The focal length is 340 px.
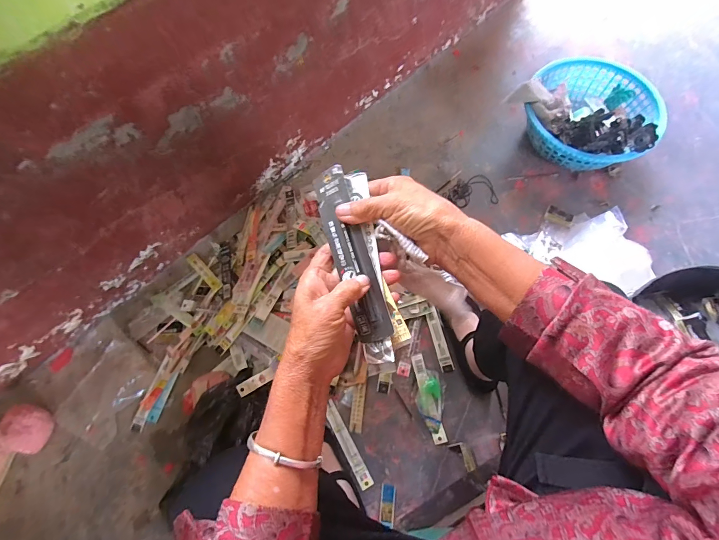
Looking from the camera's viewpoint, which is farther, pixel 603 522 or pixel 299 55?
pixel 299 55

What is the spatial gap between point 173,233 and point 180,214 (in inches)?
2.05

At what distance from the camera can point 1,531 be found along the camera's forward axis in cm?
64.9

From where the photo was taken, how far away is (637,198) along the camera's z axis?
85.8 centimetres

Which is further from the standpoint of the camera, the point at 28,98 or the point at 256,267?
the point at 256,267

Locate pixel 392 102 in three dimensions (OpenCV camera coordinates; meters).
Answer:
(0.100, -0.512, 1.050)

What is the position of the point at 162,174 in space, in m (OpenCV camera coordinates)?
(-0.388, -0.187, 0.676)

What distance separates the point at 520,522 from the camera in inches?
9.33

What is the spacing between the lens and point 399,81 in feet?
3.34

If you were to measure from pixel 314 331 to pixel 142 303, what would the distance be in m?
0.73

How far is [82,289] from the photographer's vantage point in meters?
0.73

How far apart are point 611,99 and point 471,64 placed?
15.62 inches

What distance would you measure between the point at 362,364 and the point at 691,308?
65.3 centimetres

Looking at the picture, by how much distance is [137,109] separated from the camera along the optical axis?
562mm

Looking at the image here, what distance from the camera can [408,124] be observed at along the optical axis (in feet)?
3.21

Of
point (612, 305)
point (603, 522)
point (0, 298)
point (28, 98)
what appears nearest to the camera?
point (603, 522)

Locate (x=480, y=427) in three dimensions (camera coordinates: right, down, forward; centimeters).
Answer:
(24.9, 32.6, 71.1)

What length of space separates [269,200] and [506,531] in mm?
872

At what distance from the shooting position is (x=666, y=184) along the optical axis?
877 millimetres

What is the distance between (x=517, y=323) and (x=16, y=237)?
2.492 feet

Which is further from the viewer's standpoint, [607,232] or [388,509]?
[607,232]

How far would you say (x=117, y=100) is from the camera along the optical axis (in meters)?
0.53

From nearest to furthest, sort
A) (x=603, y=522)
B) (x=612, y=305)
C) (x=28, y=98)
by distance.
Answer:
(x=603, y=522)
(x=612, y=305)
(x=28, y=98)
